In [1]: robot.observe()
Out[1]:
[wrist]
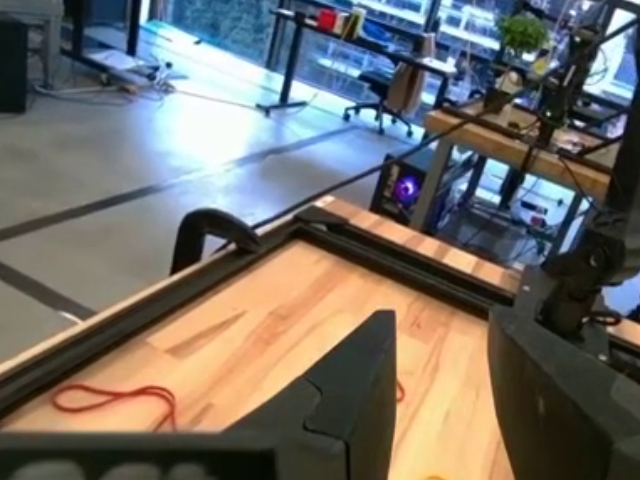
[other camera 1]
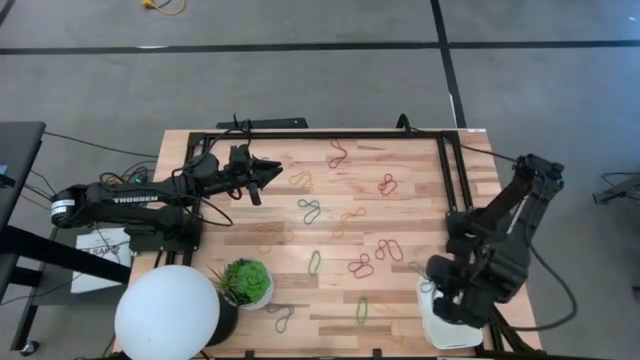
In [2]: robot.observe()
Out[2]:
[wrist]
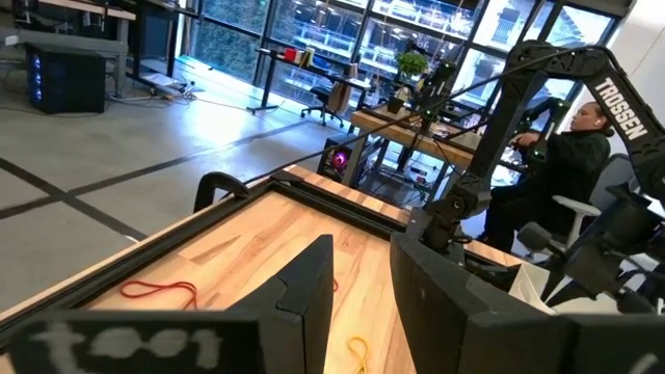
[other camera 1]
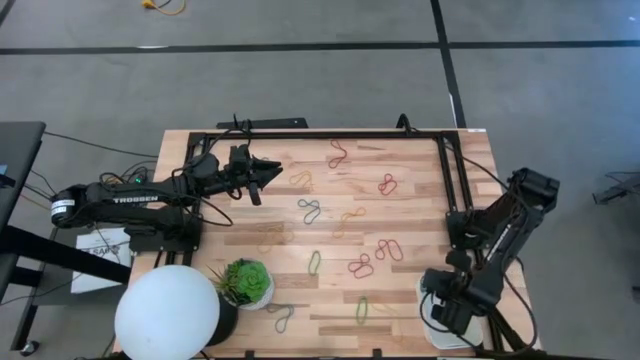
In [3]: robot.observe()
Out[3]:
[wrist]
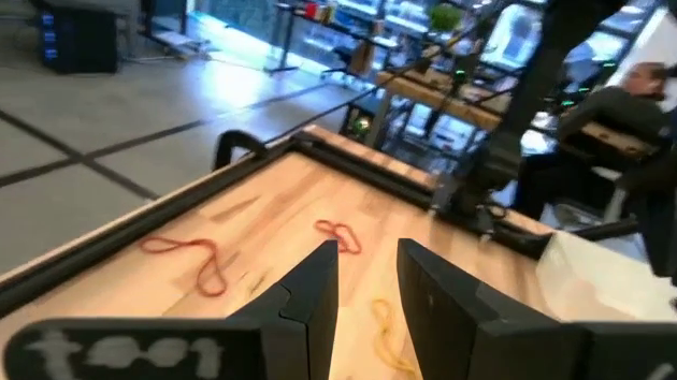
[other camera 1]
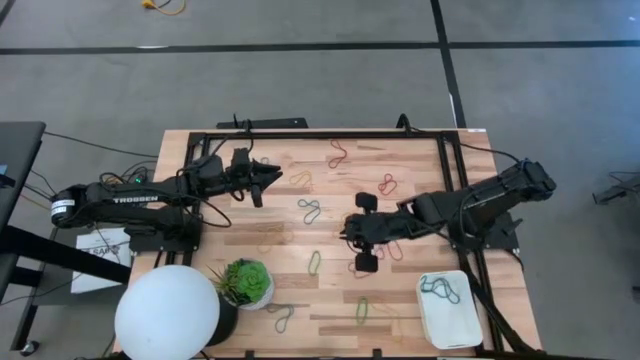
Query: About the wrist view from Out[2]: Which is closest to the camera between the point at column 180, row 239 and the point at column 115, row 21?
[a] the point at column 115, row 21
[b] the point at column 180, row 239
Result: b
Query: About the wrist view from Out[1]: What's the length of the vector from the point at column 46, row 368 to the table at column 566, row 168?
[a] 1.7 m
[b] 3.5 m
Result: a
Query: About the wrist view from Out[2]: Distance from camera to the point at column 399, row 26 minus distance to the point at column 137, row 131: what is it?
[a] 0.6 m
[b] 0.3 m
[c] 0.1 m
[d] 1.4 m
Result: d
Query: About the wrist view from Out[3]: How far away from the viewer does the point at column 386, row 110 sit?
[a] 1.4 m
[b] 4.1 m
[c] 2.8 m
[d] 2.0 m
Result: d
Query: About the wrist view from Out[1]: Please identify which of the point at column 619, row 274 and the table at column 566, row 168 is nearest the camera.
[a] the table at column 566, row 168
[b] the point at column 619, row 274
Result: b
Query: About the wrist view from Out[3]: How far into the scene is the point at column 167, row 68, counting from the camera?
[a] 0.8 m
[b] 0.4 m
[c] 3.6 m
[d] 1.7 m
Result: c
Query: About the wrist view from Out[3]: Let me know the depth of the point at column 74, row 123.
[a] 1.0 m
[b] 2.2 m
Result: b
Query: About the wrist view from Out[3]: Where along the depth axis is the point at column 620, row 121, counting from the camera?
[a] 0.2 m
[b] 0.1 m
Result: a
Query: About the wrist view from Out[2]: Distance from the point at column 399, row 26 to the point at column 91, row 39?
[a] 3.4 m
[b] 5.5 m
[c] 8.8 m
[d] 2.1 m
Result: a
